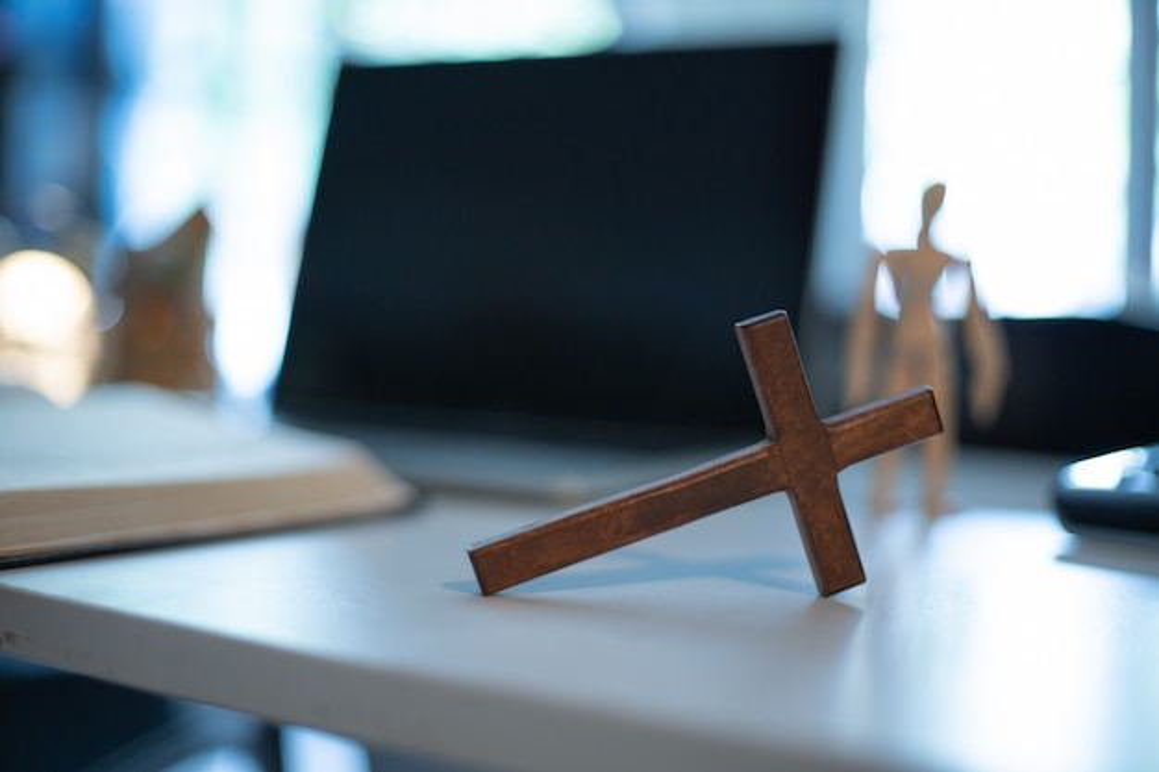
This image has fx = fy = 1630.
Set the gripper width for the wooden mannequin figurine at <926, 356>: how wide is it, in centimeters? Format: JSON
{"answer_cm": 7.9}
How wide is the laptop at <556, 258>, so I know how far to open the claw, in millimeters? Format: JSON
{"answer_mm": 277}
